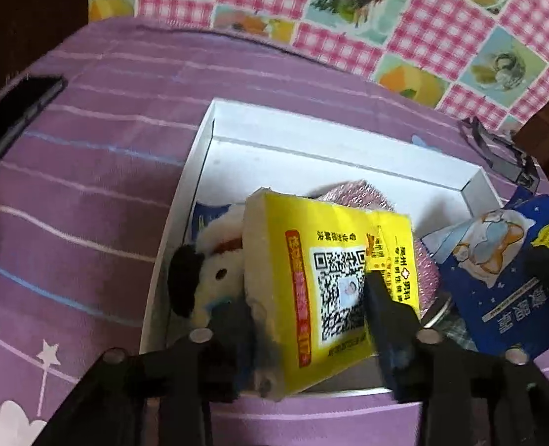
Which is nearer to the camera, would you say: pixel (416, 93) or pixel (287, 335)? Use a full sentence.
Comparing pixel (416, 93) and pixel (287, 335), the smaller distance from the camera belongs to pixel (287, 335).

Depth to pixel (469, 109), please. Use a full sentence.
The camera sees pixel (469, 109) at a depth of 0.391 meters.

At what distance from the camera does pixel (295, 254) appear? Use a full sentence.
From the lens, pixel (295, 254) is about 0.102 meters away.

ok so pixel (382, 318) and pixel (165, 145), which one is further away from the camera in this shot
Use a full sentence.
Of pixel (382, 318) and pixel (165, 145), the more distant from the viewpoint is pixel (165, 145).

